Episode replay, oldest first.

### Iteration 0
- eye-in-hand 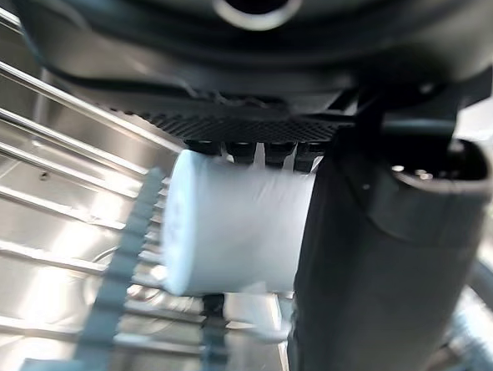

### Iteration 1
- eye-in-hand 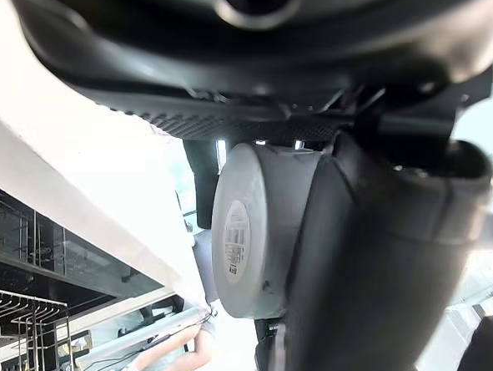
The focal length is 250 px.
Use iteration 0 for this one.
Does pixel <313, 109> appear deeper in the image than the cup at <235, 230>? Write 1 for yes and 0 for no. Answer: 0
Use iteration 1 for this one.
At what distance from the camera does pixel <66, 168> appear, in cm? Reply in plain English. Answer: 20.7 centimeters or so.
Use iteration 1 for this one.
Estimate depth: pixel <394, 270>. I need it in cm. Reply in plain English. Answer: I'd say 4.7 centimeters.
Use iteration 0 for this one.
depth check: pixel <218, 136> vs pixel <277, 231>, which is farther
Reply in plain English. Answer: I think pixel <277, 231>.
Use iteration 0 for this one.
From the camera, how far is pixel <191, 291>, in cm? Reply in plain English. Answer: It's 11.5 centimeters away.
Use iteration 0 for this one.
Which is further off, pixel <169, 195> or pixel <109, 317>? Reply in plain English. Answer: Pixel <169, 195> is the farther one.
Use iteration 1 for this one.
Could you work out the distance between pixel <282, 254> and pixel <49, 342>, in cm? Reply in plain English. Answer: Close to 72.9 centimeters.
